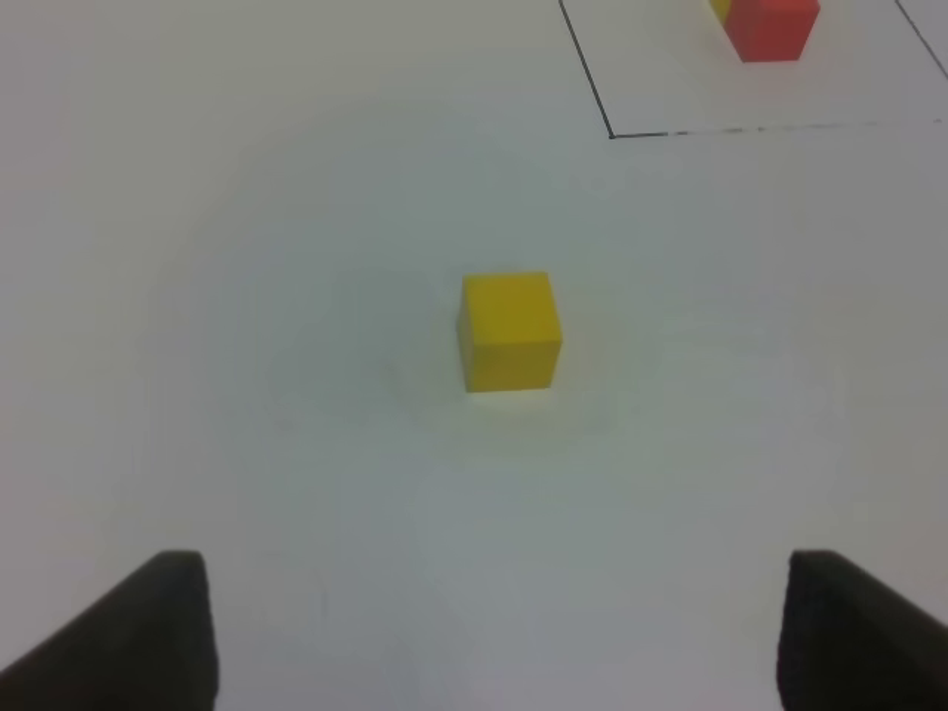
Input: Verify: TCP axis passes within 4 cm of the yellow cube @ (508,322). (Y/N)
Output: N.
